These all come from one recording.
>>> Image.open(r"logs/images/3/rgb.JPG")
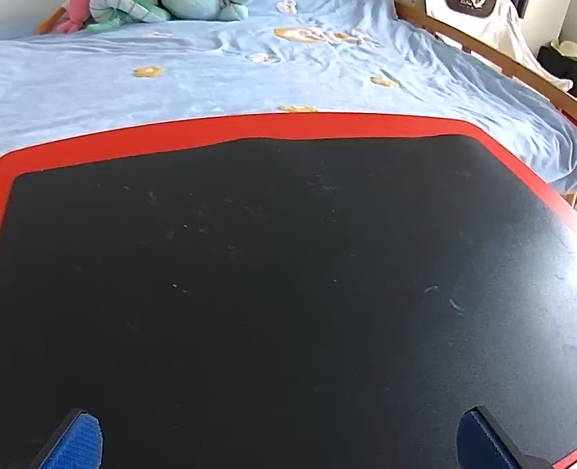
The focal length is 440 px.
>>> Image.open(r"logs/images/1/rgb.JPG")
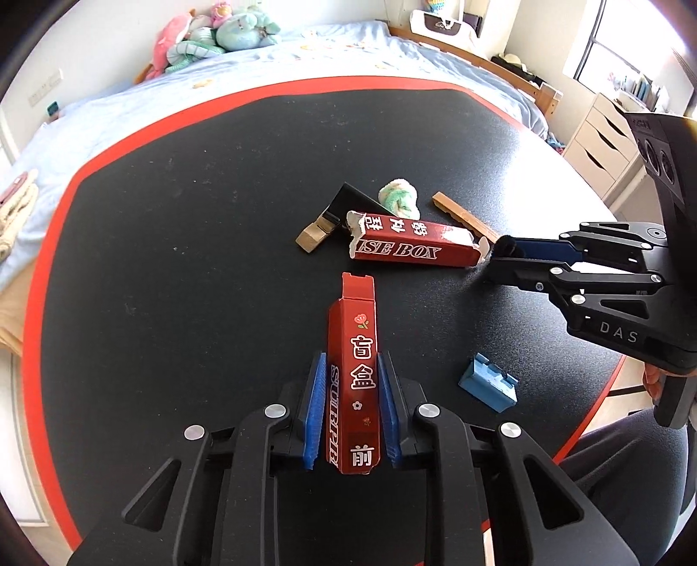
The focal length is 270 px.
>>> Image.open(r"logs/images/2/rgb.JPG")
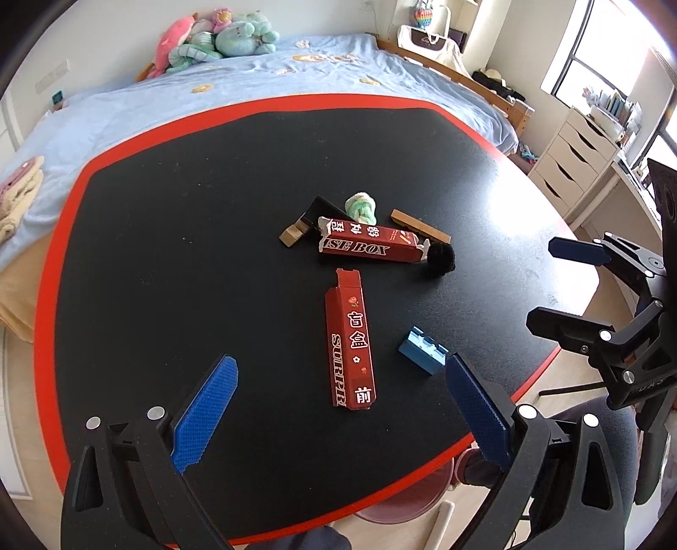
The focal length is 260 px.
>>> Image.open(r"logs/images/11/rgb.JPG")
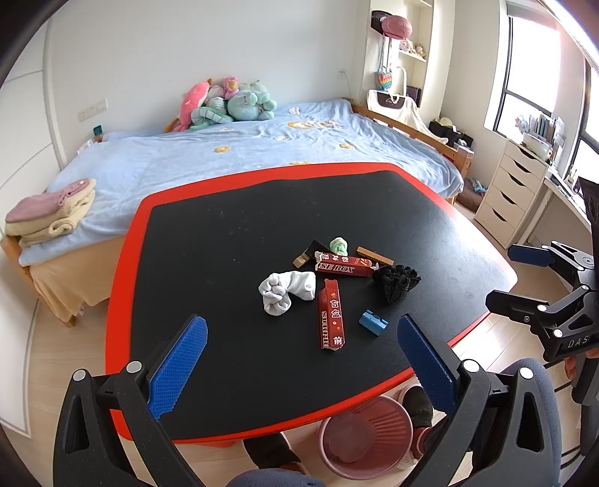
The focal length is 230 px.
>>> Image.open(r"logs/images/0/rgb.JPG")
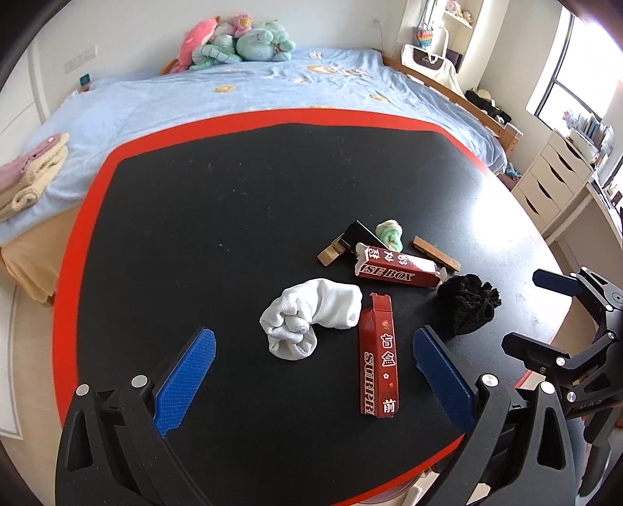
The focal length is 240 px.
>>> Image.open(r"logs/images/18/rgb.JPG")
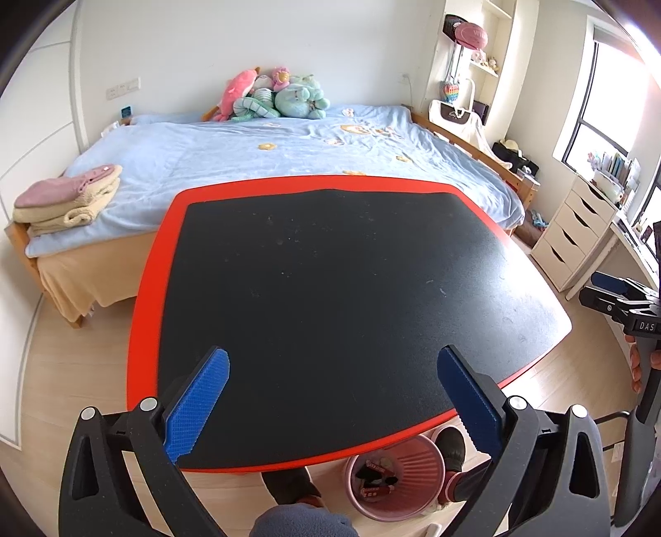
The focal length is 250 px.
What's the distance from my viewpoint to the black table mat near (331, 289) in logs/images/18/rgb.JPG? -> 13.1 in
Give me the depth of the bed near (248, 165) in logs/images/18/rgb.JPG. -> 27.3 in
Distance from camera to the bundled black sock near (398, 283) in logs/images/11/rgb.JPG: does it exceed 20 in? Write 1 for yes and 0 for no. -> 0
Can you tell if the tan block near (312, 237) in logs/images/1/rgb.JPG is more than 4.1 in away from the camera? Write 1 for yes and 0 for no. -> 1
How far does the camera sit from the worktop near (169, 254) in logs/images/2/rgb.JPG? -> 7.3 in
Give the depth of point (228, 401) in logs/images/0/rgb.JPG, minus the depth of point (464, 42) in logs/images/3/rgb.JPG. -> -45.1 in
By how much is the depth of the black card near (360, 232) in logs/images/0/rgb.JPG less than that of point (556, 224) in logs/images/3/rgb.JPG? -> 11.0 in
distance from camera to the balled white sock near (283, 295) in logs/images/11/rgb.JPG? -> 10.3 in
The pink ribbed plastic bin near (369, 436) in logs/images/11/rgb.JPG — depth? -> 19.0 in
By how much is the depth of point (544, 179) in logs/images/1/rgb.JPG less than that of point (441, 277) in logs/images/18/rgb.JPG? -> 5.2 in
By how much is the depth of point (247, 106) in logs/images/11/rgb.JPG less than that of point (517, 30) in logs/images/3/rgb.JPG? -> 19.5 in
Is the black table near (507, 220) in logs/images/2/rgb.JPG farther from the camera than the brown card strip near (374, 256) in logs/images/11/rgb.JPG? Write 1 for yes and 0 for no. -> 0
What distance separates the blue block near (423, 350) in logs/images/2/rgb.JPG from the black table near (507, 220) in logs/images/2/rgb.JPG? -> 9.0 in
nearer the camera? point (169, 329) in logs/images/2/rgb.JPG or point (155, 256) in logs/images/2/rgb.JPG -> point (169, 329) in logs/images/2/rgb.JPG
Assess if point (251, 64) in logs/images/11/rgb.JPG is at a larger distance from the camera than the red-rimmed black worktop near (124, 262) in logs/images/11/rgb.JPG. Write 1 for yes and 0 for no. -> 1
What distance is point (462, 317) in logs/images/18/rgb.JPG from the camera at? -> 12.9 in
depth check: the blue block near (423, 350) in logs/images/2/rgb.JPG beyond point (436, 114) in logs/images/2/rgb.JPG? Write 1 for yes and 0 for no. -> 0
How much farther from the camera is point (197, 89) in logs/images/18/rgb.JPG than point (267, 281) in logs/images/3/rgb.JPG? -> 26.5 in
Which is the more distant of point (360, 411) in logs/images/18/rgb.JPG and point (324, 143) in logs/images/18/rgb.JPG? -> point (324, 143) in logs/images/18/rgb.JPG
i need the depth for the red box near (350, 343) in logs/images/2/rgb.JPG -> 6.2 in
